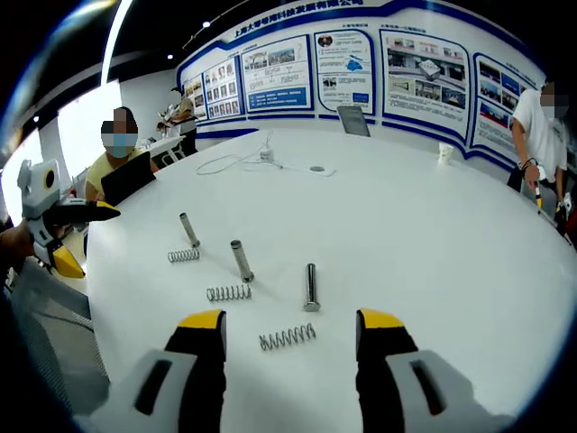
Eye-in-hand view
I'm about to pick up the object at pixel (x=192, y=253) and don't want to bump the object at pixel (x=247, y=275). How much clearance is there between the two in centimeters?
8.6
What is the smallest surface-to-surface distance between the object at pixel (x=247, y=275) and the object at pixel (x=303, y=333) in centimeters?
7.2
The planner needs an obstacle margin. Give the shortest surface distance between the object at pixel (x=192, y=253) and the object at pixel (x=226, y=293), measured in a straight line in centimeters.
6.9
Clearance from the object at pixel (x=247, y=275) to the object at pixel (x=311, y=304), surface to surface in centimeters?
6.4
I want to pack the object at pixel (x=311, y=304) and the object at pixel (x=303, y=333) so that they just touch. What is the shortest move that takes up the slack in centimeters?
1.6
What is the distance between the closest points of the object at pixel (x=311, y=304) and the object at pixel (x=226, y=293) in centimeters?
6.0
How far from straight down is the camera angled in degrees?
55
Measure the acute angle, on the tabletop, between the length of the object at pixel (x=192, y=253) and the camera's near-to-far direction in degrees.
81
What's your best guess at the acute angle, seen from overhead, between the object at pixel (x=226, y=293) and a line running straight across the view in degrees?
8
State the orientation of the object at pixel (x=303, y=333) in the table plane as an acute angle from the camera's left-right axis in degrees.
14
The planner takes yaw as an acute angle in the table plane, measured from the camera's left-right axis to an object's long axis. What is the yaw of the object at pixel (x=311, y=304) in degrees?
86
